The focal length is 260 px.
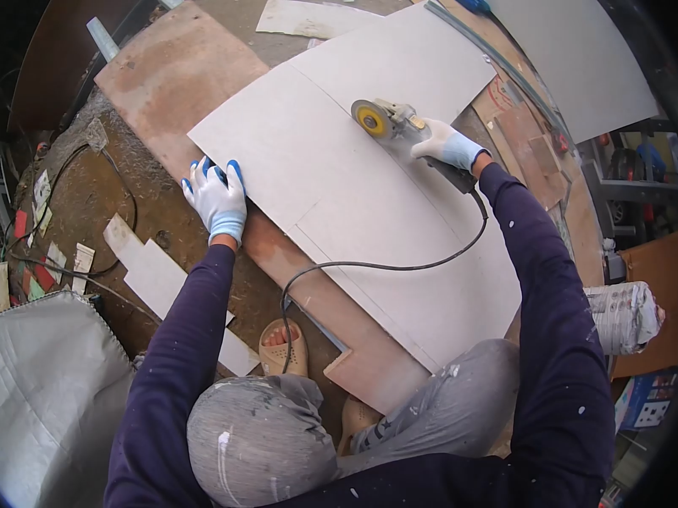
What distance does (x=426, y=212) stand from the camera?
550mm

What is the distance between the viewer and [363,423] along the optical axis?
1.905 feet

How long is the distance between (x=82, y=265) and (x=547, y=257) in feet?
3.35

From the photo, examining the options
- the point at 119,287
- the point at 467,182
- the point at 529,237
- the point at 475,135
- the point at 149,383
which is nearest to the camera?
the point at 149,383

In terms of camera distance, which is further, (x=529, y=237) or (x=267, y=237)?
(x=267, y=237)

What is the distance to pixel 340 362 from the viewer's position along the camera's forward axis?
0.53 meters

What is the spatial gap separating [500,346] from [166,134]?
742 mm

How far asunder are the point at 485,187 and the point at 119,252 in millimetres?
820

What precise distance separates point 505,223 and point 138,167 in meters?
0.79

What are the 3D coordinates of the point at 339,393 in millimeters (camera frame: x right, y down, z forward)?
(7, 382, 640)

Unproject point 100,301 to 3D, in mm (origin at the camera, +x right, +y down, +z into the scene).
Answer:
(-653, 142, 485)

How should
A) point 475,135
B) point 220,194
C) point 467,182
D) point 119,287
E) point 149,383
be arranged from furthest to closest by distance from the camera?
point 475,135
point 119,287
point 467,182
point 220,194
point 149,383

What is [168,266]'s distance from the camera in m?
0.51

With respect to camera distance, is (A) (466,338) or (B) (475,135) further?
(B) (475,135)

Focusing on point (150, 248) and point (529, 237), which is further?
point (150, 248)

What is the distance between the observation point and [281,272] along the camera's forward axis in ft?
1.61

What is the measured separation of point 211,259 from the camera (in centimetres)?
35.4

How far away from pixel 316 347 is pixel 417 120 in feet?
1.84

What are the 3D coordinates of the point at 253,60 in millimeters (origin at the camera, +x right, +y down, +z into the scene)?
(-180, -435, 440)

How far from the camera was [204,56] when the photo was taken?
1.367 feet

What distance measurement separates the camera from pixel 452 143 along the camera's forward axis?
403 millimetres

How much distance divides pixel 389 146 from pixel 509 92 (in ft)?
2.19

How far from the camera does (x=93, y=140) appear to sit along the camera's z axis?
44.0cm
